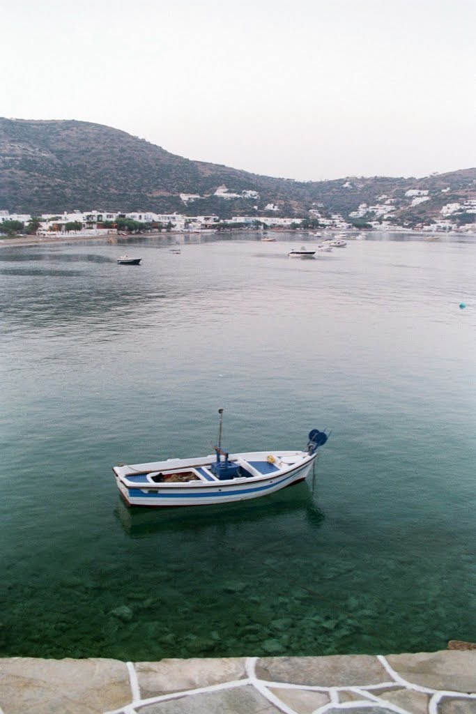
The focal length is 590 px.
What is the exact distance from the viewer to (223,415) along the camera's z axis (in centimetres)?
3030

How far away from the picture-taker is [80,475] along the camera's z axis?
2366 cm

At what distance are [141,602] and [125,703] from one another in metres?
4.62

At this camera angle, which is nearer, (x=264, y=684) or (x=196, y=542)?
(x=264, y=684)

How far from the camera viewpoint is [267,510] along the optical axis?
22.0 meters

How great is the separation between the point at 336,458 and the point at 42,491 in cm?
1235

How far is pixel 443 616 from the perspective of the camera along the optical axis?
16016mm

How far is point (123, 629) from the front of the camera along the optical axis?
49.4 feet

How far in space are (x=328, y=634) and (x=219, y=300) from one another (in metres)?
60.6

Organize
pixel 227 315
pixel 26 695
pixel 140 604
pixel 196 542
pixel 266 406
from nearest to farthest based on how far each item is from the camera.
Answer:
1. pixel 26 695
2. pixel 140 604
3. pixel 196 542
4. pixel 266 406
5. pixel 227 315

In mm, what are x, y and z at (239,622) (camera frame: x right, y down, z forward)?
(37, 6987, 15461)

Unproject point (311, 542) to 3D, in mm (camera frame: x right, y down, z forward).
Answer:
(2469, 6207, 19609)

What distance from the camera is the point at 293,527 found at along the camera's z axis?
2073 cm

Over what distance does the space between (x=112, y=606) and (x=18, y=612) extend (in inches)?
96.4

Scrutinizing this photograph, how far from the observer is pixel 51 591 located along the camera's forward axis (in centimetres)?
1655

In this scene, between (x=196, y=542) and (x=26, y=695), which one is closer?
(x=26, y=695)

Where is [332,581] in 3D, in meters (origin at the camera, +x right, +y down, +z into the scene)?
(2.81, 6.65, 17.42)

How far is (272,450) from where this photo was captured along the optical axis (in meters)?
25.8

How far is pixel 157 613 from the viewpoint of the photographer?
15.7m

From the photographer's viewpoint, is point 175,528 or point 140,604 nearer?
point 140,604

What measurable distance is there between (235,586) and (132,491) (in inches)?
219

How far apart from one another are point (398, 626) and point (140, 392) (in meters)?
21.5

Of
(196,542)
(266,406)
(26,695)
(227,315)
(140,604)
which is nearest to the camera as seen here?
(26,695)
